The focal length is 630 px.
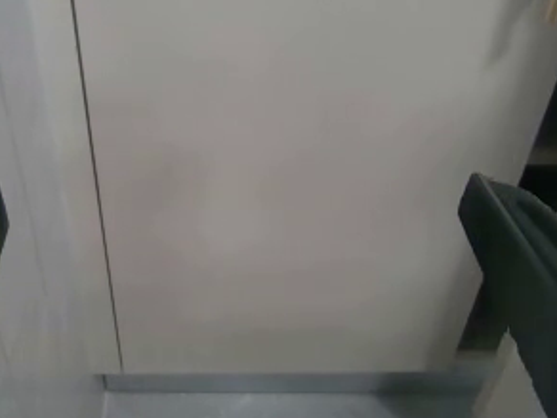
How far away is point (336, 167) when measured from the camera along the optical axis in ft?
1.843

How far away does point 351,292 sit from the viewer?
26.07 inches

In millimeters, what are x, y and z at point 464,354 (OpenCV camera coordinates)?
(226, 179, 791)

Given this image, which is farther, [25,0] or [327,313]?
[327,313]

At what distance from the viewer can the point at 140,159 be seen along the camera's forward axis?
1.742 ft

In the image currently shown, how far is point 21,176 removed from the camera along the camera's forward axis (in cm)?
41.4

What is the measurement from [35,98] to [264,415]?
54.7cm

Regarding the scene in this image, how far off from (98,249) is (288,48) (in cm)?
26.3

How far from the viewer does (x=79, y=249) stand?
0.579m

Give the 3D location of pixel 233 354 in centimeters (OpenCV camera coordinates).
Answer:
(-5.2, 16.7, 70.8)

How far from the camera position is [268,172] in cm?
55.7

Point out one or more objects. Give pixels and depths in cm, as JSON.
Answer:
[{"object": "cabinet door", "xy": [308, 123], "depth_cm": 53.1}]

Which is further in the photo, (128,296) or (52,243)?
(128,296)

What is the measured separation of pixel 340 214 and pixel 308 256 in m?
0.058

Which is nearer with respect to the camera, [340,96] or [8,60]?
[8,60]

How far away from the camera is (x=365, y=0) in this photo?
1.555 feet

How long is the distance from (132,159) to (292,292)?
0.230 metres

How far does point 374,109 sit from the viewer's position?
0.531 meters
